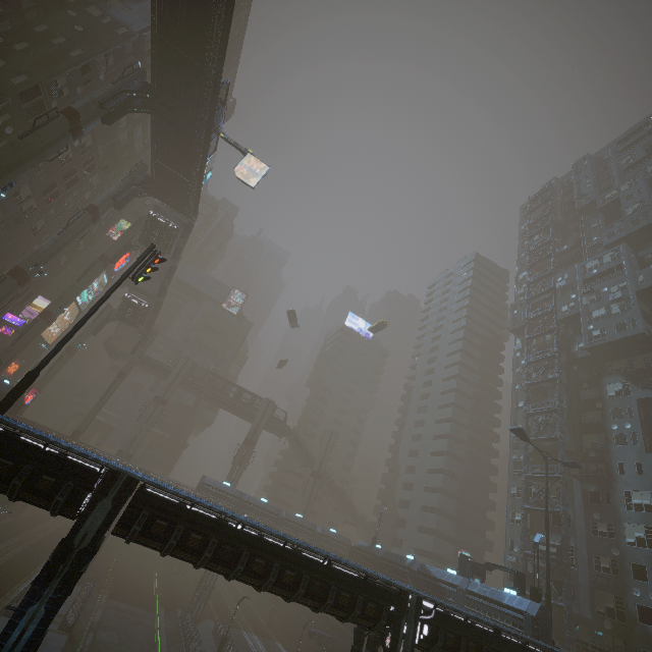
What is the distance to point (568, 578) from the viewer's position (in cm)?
3070

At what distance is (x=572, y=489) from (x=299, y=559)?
36047 mm

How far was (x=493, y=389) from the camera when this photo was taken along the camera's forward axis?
65812mm

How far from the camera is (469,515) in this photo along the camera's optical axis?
52344 millimetres

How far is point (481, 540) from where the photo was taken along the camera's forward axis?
170 feet

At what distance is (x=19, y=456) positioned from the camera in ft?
35.2

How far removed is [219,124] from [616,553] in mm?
55682

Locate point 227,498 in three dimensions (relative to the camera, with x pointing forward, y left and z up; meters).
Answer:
(42.88, 12.93, -22.71)

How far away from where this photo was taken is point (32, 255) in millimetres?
28672

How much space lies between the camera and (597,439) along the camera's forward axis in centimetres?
3672

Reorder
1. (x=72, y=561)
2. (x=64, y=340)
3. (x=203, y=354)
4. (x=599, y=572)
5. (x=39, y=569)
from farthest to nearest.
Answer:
(x=203, y=354) > (x=39, y=569) > (x=599, y=572) > (x=64, y=340) > (x=72, y=561)

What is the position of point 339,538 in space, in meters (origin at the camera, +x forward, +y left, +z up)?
(47.59, -2.01, -31.01)

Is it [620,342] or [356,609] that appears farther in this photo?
[620,342]

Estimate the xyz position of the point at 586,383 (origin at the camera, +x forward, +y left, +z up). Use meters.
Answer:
(40.88, -32.64, -7.22)

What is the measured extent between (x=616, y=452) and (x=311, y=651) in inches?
1597

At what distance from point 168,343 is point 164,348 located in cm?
142

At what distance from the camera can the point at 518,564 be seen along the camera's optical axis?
121ft

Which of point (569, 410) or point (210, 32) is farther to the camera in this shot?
point (569, 410)

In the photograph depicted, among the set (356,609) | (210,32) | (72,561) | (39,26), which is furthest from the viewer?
(39,26)

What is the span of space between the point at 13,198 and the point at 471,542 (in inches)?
2886

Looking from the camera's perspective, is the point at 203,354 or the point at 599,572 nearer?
the point at 599,572

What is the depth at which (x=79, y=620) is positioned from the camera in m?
29.6

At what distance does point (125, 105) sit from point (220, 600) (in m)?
65.4
